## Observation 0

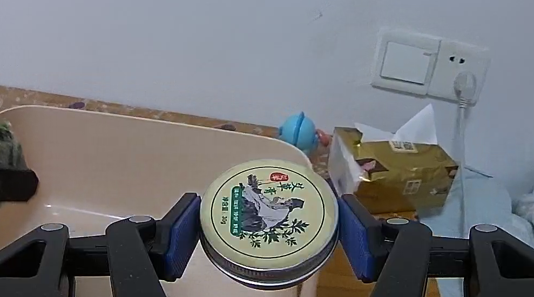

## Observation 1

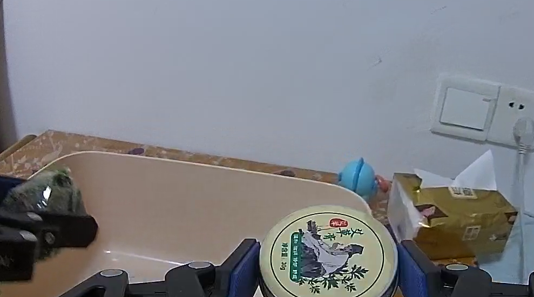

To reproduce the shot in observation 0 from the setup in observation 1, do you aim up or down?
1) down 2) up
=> 1
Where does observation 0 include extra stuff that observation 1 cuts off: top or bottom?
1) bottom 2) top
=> 1
